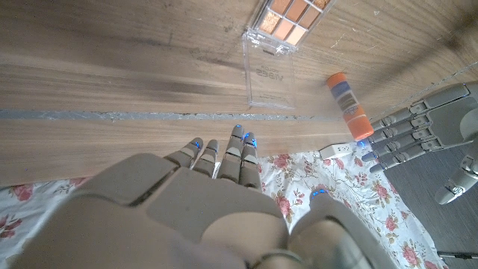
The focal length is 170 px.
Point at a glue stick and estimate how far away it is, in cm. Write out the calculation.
Pixel: (355, 119)
Edge pixels: (333, 74), (365, 137)
Size in the image = √((365 − 333)² + (137 − 74)²) = 71 px
Physical size ≈ 10.6 cm
Distance from the camera = focal length × physical size / size in the image = 170 × 10.6 / 71 = 25.4 cm
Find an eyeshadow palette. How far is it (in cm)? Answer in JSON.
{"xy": [286, 18], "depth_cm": 16.4}
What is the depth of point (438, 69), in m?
0.363
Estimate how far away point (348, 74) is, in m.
0.291
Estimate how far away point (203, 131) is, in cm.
34.0
